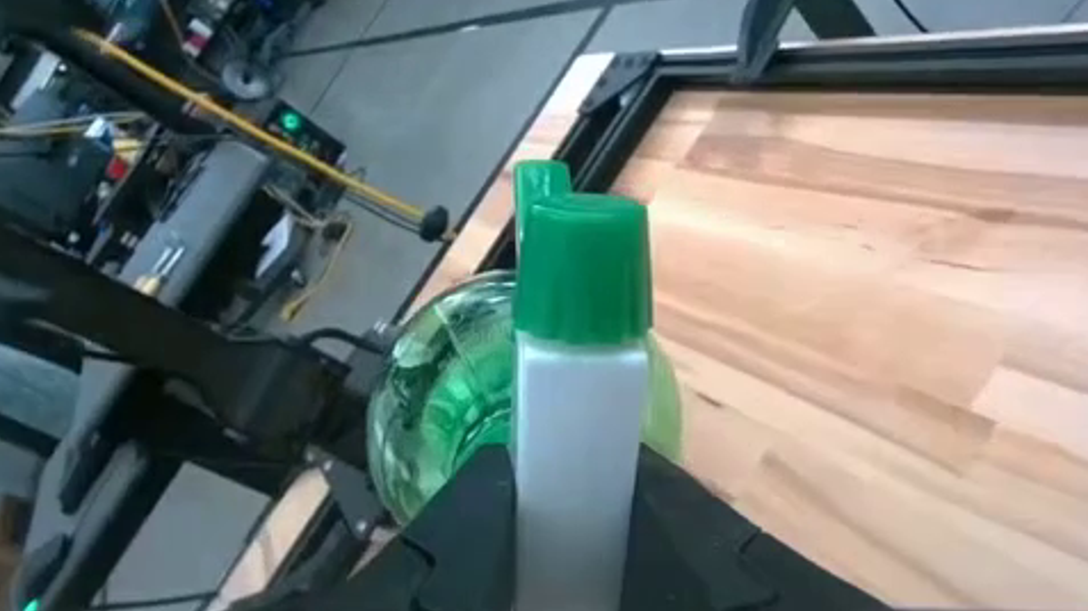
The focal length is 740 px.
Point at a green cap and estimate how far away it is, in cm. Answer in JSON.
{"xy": [580, 297], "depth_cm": 8.1}
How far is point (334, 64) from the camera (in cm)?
556.3
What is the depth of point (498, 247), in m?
0.63
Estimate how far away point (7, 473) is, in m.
5.20
